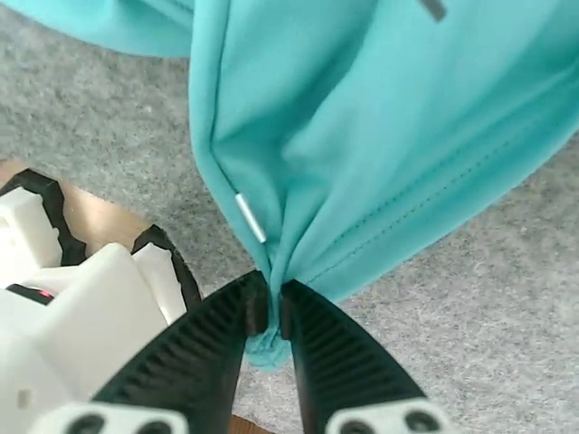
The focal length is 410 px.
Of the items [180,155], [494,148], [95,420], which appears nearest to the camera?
[95,420]

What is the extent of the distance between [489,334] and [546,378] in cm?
3.5

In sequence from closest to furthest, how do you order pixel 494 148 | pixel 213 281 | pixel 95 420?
pixel 95 420 → pixel 494 148 → pixel 213 281

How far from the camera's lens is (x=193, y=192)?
15.5cm

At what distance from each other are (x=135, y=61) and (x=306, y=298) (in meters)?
0.096

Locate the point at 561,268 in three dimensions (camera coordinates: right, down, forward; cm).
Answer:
(9.7, 1.9, 15.1)

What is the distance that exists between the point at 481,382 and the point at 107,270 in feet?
0.528

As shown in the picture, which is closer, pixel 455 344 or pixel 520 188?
pixel 520 188

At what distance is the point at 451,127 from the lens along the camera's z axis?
0.400ft

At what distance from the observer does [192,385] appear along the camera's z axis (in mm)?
84

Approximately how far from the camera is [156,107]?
0.466 feet

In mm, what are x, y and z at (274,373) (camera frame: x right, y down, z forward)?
(-11, 75, 196)

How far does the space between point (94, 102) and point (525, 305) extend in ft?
0.583

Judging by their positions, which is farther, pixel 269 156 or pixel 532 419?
pixel 532 419

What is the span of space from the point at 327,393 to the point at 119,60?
122mm

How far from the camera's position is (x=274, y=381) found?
0.650 ft

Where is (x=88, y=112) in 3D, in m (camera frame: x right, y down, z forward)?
(-0.075, -0.037, 0.146)

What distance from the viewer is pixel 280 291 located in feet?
0.411

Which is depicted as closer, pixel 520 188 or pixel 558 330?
pixel 520 188

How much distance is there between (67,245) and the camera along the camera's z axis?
0.580 feet

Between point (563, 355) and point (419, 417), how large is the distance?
13.1 centimetres

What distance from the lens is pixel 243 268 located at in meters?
0.167

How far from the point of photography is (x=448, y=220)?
134 mm
